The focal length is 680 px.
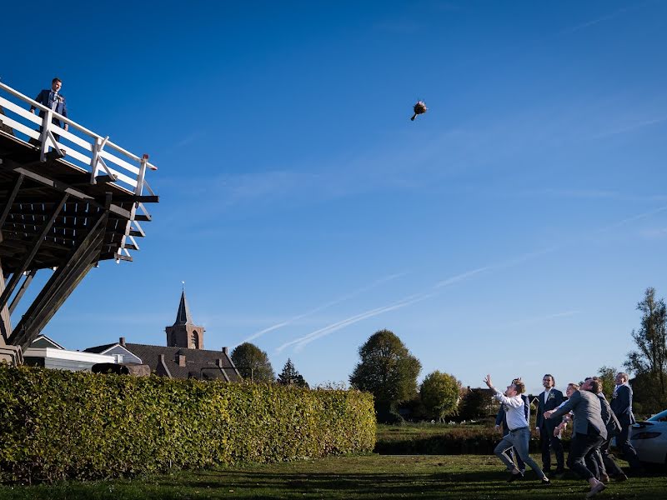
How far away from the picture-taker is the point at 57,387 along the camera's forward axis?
13538mm

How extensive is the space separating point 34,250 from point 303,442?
9.94 m

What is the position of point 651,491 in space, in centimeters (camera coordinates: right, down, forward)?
(518, 393, 1102)

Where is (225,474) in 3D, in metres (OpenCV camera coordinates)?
(-2.47, 5.15, 15.71)

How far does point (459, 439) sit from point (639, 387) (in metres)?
21.4

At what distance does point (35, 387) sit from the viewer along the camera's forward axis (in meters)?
13.1

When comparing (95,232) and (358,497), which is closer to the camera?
(358,497)

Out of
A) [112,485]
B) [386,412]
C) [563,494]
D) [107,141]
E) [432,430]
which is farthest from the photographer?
[386,412]

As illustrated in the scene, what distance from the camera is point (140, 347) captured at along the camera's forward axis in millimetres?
78288

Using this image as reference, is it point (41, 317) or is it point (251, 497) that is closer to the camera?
point (251, 497)

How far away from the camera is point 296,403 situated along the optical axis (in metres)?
21.0

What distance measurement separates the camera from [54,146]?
1459cm

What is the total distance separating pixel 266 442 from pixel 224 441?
199 centimetres

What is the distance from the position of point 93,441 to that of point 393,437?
64.6ft

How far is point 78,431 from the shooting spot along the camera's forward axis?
45.0 feet

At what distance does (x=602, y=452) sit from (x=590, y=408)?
3353 mm

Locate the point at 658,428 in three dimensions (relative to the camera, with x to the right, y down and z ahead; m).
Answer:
(6.77, 3.73, 14.10)

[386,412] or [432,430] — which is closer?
[432,430]

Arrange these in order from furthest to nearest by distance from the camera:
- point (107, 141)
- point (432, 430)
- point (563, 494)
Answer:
point (432, 430)
point (107, 141)
point (563, 494)

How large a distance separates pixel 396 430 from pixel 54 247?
2721 centimetres

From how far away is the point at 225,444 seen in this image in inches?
694

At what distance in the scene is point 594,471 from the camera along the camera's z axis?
464 inches

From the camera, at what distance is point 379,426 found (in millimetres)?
47474
